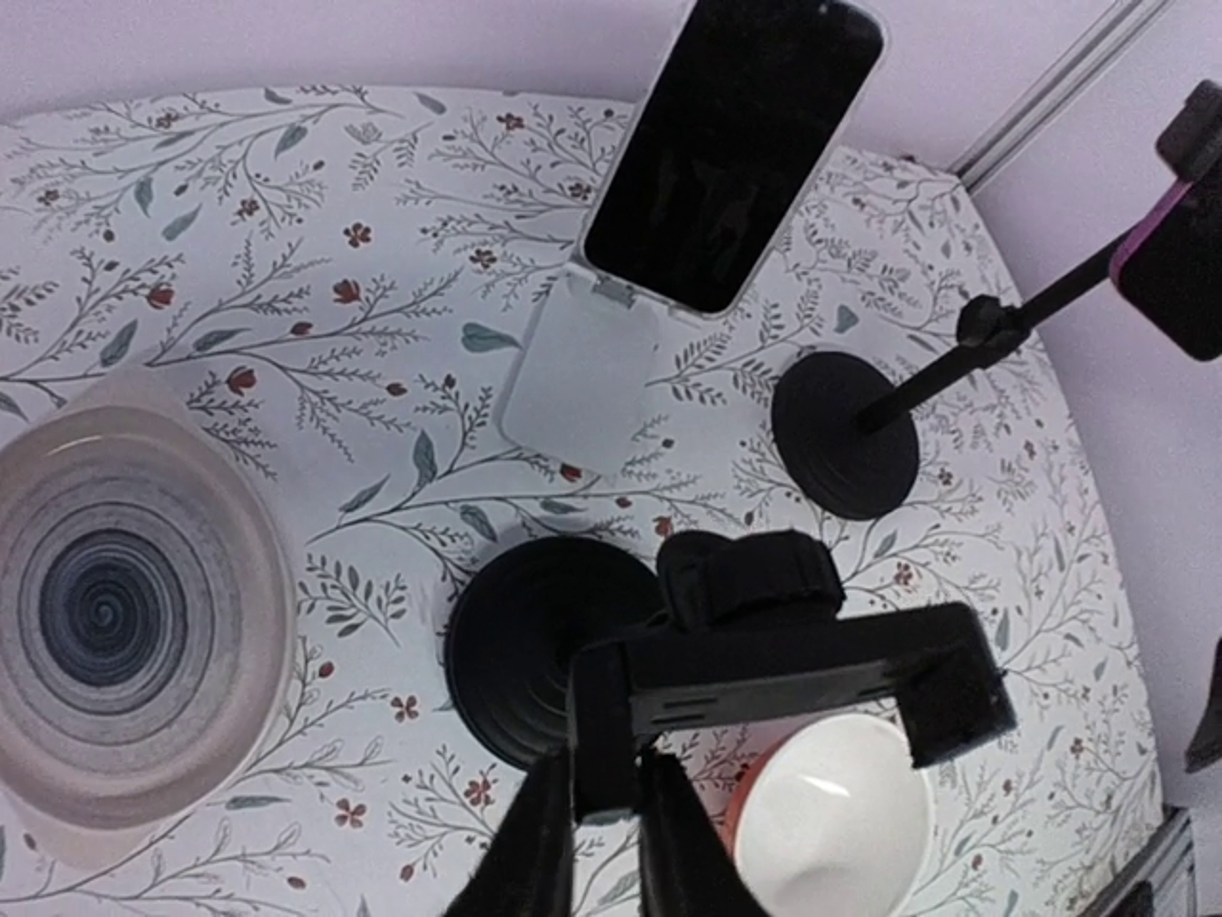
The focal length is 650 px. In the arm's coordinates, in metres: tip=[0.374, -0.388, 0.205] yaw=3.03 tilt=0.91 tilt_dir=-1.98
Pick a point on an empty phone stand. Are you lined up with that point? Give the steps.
Empty phone stand: at (802, 675)
Where the gripper would land if lowered straight down: (607, 779)
Error right in the image: about 0.024 m
Error up in the image: about 0.015 m
Image right, in the arm's axes = (cos(yaw), sin(yaw)) = (cos(3.03), sin(3.03)) = (-0.994, 0.111)
Image up, in the arm's axes = (-sin(yaw), cos(yaw)) = (-0.111, -0.994)
Move = error right * image right + error up * image up = 0.024 * (-0.994, 0.111) + 0.015 * (-0.111, -0.994) = (-0.026, -0.012) m
New position = tip + move = (0.374, -0.388) + (-0.026, -0.012) = (0.348, -0.400) m
Distance to move = sqrt((-0.026)^2 + (-0.012)^2) = 0.029 m
Lined up (within 0.02 m)? 0.029 >= 0.02, so no
